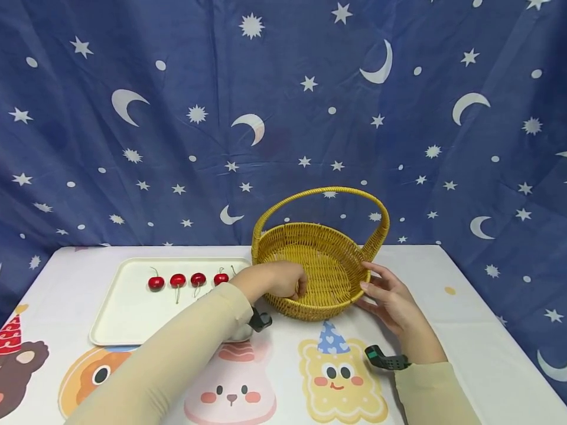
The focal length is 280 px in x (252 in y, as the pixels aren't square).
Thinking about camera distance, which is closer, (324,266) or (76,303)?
(76,303)

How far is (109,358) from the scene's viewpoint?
46.9 centimetres

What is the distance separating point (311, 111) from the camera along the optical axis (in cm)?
51.4

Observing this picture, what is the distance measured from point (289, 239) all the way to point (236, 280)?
0.281 meters

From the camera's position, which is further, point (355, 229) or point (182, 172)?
point (355, 229)

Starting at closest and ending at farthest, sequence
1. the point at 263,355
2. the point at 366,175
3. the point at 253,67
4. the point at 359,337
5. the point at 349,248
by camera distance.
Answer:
the point at 253,67, the point at 263,355, the point at 359,337, the point at 366,175, the point at 349,248

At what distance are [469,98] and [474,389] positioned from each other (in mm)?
571

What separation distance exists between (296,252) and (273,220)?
0.374ft

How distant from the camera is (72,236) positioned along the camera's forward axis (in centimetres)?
62.7

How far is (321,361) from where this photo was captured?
523 millimetres

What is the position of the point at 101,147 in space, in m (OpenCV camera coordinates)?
(-0.331, -0.132, 0.492)

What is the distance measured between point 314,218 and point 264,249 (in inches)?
5.89

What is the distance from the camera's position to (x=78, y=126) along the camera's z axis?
0.459 meters

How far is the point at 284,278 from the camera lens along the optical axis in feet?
1.638

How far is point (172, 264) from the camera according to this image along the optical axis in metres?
0.621

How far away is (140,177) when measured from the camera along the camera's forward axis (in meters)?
0.548

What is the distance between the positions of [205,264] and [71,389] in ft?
1.047

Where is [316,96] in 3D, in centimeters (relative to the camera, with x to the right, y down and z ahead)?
(5.7, -22.2, 49.5)

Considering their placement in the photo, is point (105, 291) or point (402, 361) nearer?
point (402, 361)

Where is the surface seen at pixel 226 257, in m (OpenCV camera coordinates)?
(-0.137, 0.119, 0.669)

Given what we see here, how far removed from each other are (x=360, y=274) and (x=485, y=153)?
380 millimetres

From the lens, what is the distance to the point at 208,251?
67.8cm

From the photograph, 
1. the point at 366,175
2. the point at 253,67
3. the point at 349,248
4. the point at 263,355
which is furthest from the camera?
the point at 349,248
